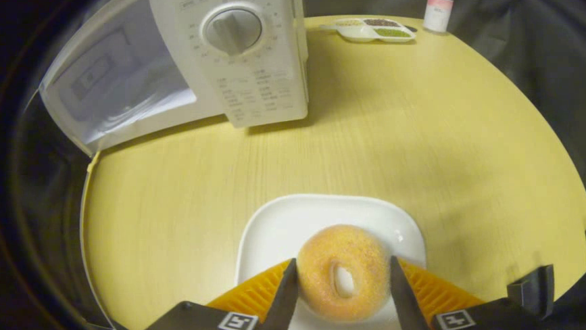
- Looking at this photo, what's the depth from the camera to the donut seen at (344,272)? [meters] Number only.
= 0.122
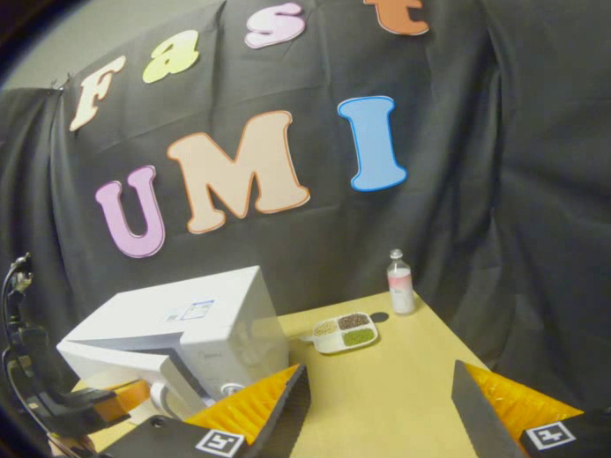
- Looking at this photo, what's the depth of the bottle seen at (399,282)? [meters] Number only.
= 0.644
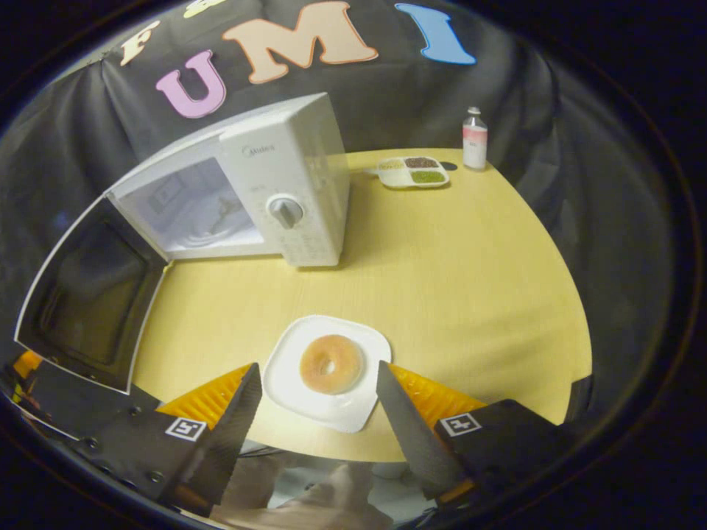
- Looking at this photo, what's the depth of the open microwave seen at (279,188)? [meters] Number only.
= 0.232
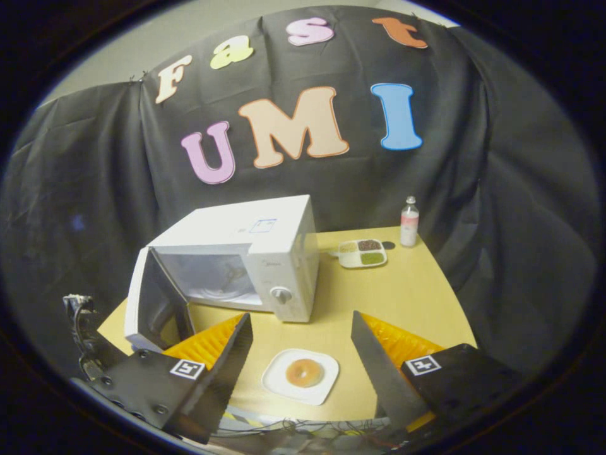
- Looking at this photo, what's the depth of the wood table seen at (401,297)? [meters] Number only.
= 0.452
